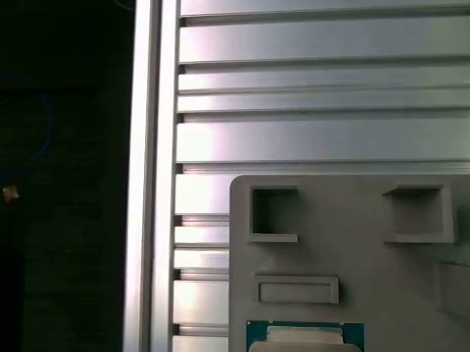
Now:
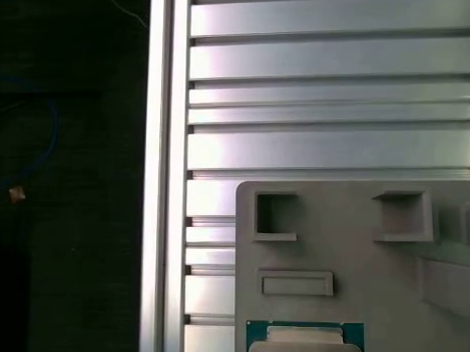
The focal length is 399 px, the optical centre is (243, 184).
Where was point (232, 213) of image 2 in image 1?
[226, 211]
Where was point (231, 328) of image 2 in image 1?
[225, 339]
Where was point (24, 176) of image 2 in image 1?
[18, 175]
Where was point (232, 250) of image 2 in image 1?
[226, 252]
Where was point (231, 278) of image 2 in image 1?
[225, 283]
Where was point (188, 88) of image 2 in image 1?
[178, 73]
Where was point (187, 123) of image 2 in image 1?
[177, 111]
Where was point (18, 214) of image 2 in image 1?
[11, 214]
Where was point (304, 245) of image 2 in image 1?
[305, 247]
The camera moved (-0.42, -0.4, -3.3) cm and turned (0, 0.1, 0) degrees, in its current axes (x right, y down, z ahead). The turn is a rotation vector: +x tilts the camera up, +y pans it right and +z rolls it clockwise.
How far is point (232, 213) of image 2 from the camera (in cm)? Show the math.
Match in image 1: (226, 211)
Lens distortion: small
Without the rotation = (226, 211) rotated by (0, -0.1, 0) degrees = (225, 211)
Parallax in x = 225 - 232 = -7 px, too small to triangulate
Depth ≈ 33.0 cm
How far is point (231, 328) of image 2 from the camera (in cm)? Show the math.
Match in image 1: (225, 339)
Lens distortion: small
Without the rotation = (225, 339) rotated by (0, -0.1, 0) degrees = (224, 339)
Parallax in y = 339 - 328 = 11 px
Pixels from centre = 339 - 184 = 155 px
Depth = (focal length · move down - pixels from centre · move ahead) / parallax = (399 · (-0.4) - 155 · (-3.3)) / 11 = (-159.6 - (-511.5)) / 11 = 351.9 / 11 = 32.0 cm
